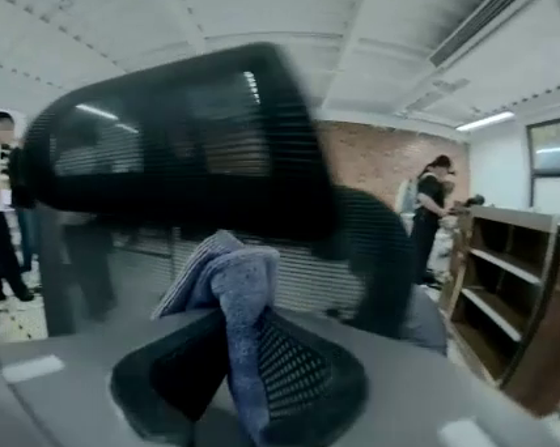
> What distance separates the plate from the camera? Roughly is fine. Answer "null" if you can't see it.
null
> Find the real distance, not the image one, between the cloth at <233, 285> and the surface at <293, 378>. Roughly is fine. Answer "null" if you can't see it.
5 cm.
